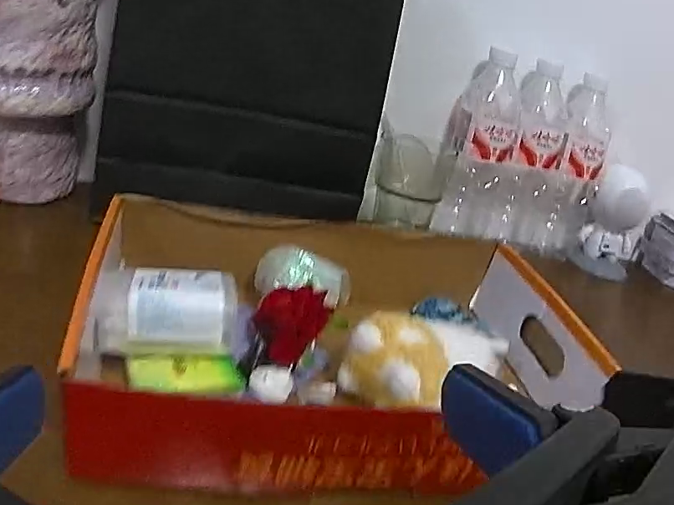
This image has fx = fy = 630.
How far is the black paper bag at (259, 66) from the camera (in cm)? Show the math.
Real size ≈ 25.0 cm
Edges: (113, 41), (386, 88)
Size in pixels = √((386 - 113)² + (88 - 41)²) = 277 px
Distance = focal length × real size / size in pixels = 630 × 25.0 / 277 = 56.9 cm
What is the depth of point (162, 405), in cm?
27.5
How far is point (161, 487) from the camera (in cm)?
30.4
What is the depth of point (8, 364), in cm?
37.8
